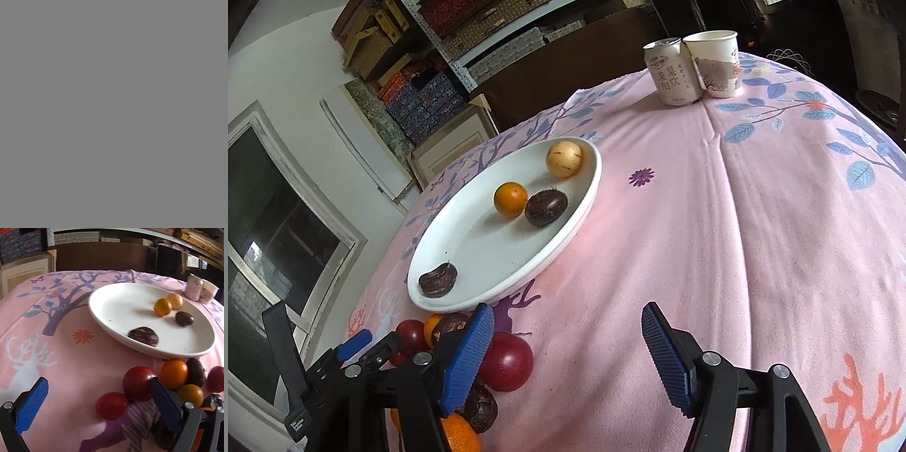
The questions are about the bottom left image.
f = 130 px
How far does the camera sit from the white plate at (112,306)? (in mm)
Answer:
261 mm.
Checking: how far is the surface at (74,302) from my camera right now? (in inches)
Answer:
11.0 in.
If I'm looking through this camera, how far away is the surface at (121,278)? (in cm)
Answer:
43.4 cm.
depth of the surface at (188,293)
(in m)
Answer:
0.394 m.
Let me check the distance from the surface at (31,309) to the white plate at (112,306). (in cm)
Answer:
18.7 cm.
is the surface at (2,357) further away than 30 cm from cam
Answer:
No.
